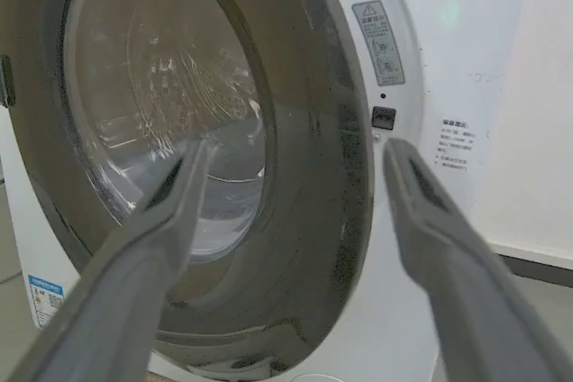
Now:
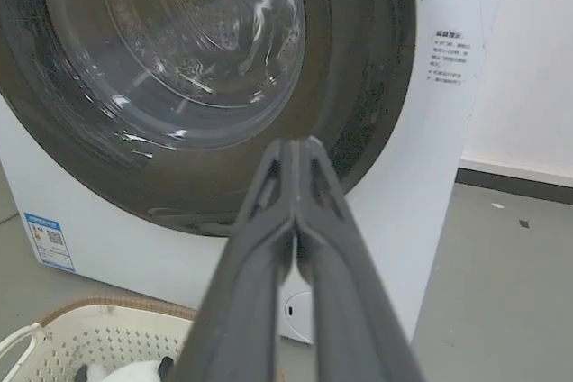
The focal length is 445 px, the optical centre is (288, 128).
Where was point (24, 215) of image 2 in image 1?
[27, 277]
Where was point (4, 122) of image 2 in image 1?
[22, 183]
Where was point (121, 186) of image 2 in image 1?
hidden
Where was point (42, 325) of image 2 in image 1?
out of view
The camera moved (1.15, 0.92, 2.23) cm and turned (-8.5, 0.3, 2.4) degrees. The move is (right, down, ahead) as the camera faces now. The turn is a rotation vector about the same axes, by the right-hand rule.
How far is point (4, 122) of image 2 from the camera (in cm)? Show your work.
Same point in image 1: (22, 183)
Lens distortion: small
Corrected for the turn = (22, 183) rotated by (8.5, -0.3, -2.4) degrees = (22, 128)
Disparity in x = 22 - 4 = 18 px
Pixels from centre = 22 - 288 = -266 px
Depth = (focal length · move right - pixels from centre · move ahead) / disparity = (445 · 1.15 - (-266) · 2.23) / 18 = (511.75 - (-593.18)) / 18 = 1104.93 / 18 = 61.4 cm
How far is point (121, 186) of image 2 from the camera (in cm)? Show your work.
Same point in image 1: hidden, so can't triangulate
Depth by eye ≈ 54.2 cm
